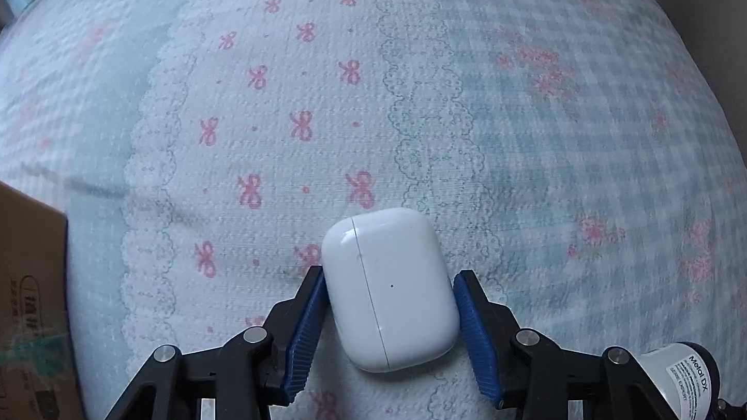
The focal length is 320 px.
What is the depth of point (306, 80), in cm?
14.1
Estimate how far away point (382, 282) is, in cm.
10.0
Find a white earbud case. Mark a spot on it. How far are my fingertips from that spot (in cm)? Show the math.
Where the fingertips would meet: pixel (391, 279), depth ≈ 13.1 cm
White earbud case: pixel (388, 284), depth ≈ 10.0 cm
Ahead = object depth - fingertip depth = 10.0 - 13.1 = -3.1 cm
Right of the fingertips ≈ -0.1 cm
Down from the fingertips ≈ -0.6 cm
Total distance = sqrt(ahead^2 + right^2 + down^2) = sqrt((-3.1)^2 + (-0.1)^2 + (-0.6)^2) = 3.2 cm
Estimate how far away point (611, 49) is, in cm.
16.6
